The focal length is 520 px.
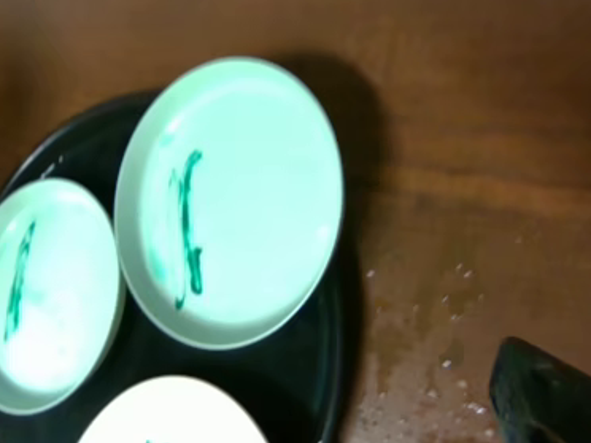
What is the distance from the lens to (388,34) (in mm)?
348

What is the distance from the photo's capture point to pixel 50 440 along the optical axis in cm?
37.8

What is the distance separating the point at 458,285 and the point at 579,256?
2.33 inches

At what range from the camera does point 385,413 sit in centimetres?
29.8

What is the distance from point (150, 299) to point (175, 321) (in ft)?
0.088

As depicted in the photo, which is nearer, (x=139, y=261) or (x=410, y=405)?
(x=410, y=405)

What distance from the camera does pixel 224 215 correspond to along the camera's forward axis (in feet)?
1.131

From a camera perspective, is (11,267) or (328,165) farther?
(11,267)

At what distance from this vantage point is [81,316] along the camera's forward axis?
1.276 feet

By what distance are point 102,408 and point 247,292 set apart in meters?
0.147

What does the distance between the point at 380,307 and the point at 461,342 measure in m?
0.046

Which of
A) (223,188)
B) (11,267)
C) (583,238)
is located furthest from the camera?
(11,267)

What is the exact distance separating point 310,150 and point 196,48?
168 mm

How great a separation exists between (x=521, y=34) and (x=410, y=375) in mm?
207

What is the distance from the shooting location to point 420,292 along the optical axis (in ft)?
1.000

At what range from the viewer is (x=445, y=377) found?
0.291 m

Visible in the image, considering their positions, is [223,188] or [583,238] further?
[223,188]

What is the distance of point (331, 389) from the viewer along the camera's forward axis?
0.999ft

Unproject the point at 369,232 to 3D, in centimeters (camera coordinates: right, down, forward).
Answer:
(4.4, 0.6, 32.3)

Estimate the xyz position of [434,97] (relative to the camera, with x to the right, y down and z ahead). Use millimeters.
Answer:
(84, -76, 326)

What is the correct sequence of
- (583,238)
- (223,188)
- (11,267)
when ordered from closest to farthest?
(583,238)
(223,188)
(11,267)

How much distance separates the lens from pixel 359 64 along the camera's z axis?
35.0 centimetres

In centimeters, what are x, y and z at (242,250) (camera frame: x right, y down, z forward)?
(-3.5, 1.8, 33.5)
